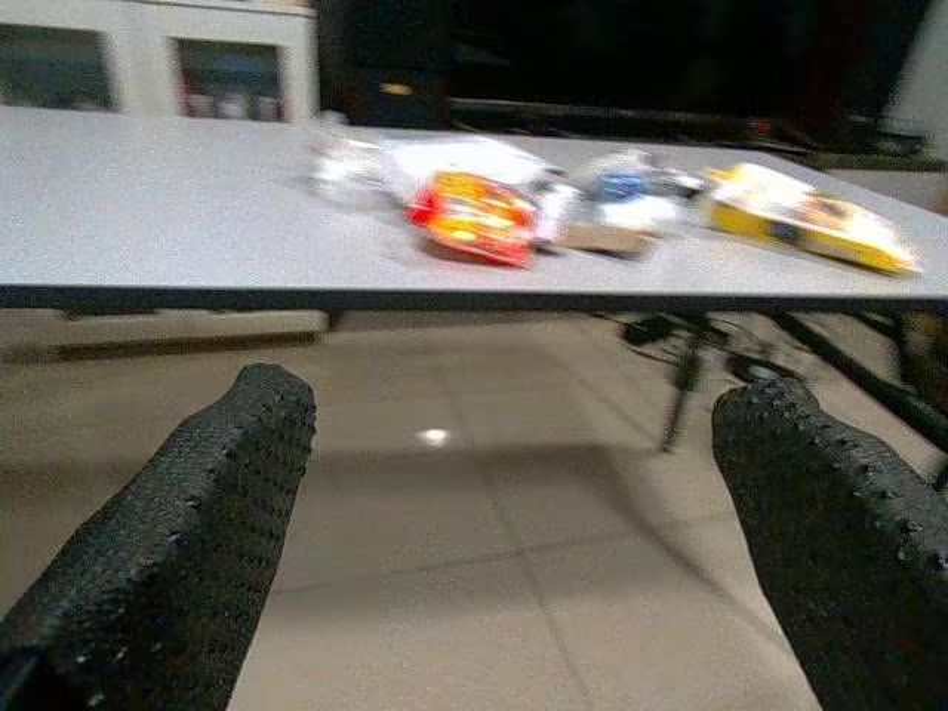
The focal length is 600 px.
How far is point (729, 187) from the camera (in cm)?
62.2
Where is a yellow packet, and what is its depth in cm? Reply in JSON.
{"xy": [806, 219], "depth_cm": 59.5}
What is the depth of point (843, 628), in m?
0.070
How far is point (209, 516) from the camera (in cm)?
6.7
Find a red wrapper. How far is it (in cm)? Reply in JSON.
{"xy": [474, 217], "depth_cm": 50.0}
